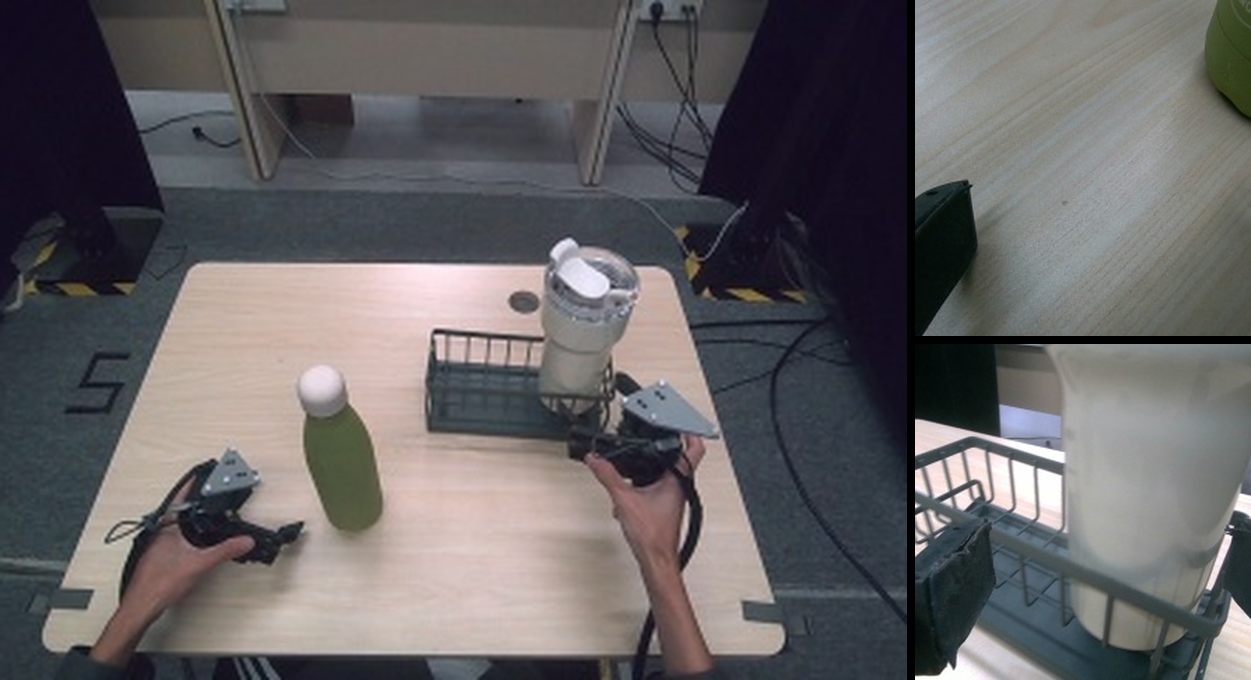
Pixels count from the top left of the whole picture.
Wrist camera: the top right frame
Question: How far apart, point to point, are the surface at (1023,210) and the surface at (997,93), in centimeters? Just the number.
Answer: 5.4

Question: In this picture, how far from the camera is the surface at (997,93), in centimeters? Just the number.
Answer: 12.7

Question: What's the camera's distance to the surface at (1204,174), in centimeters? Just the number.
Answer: 10.7

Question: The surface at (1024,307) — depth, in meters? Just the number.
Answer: 0.090

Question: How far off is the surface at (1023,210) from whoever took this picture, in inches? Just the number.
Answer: 4.1

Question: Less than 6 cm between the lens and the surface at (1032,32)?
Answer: no

